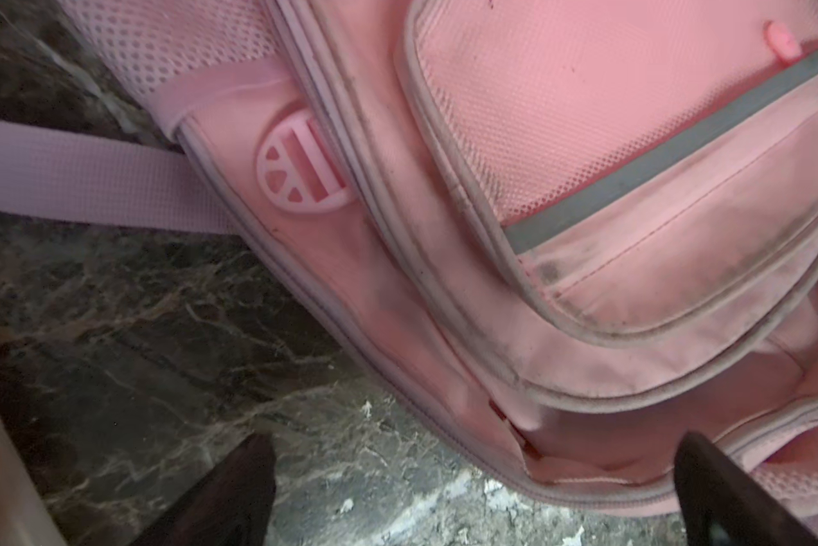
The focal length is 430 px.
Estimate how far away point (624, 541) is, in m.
0.192
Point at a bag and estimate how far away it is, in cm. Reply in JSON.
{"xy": [514, 73], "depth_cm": 15.2}
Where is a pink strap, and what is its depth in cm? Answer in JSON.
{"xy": [9, 167], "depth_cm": 13.6}
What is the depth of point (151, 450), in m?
0.141
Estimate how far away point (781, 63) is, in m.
0.202
